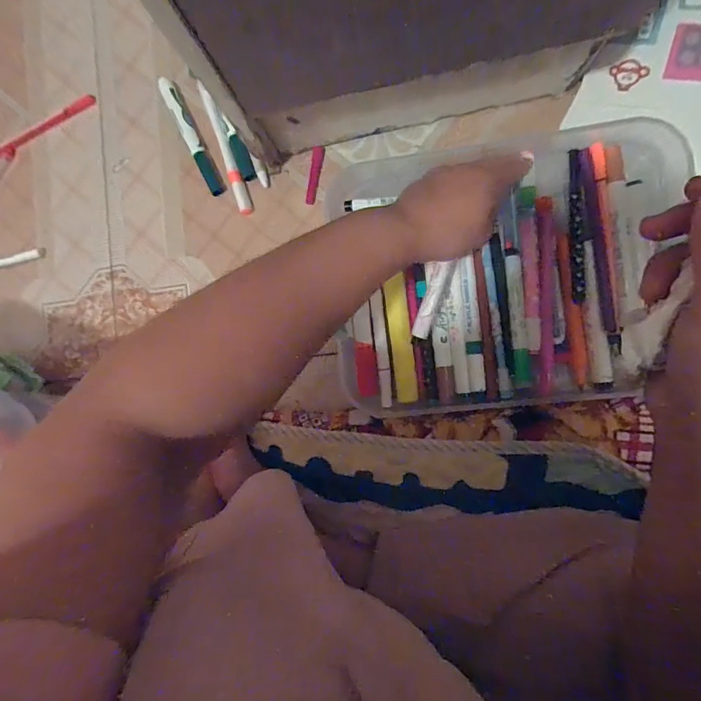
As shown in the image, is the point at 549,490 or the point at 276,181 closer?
the point at 549,490

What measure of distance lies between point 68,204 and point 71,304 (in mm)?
113

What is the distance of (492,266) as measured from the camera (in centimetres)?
36.7

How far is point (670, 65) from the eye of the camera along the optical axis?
1.249ft

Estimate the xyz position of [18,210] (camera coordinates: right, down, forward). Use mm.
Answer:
(-380, -161, 498)

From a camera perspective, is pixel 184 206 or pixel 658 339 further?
pixel 184 206

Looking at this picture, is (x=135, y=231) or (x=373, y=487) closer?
(x=373, y=487)

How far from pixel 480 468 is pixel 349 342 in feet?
0.503

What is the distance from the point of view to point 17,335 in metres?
0.509

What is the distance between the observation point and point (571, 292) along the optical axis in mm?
358

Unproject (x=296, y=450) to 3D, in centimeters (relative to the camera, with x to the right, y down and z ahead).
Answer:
(-4.9, 9.0, 39.0)

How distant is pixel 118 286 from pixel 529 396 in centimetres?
43.8

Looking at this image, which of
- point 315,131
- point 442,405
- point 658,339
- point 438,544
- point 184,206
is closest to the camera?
point 658,339

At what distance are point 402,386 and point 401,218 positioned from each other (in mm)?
162

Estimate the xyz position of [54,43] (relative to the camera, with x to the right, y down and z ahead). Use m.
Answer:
(-0.332, -0.343, 0.486)

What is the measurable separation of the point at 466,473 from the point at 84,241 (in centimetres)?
47.5

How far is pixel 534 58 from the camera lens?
402mm

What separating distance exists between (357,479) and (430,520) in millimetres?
68

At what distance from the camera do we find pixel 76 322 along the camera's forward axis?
48.7cm

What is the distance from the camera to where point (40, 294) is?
500 millimetres

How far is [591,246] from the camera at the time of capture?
1.158ft

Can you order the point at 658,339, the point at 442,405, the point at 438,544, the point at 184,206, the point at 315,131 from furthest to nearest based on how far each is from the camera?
the point at 184,206 > the point at 315,131 > the point at 442,405 > the point at 438,544 > the point at 658,339

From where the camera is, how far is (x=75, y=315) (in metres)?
0.491
